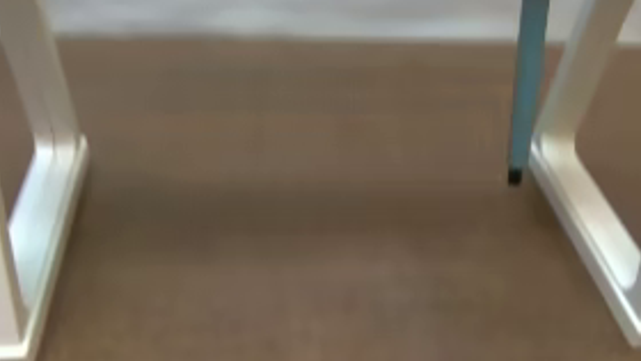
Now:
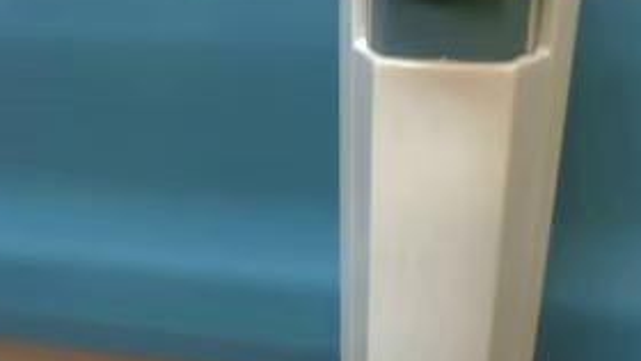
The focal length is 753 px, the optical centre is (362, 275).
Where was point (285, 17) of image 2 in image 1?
out of view
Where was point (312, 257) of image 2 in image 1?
out of view
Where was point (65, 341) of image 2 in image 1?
out of view
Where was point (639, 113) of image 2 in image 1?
out of view
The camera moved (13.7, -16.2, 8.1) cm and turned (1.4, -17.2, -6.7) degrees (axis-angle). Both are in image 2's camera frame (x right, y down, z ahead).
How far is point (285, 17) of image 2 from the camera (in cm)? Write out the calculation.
Match in image 1: out of view, so can't triangulate
Estimated depth ≈ 11.2 cm
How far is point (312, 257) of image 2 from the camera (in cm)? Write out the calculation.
Match in image 1: out of view, so can't triangulate
Estimated depth ≈ 12.7 cm
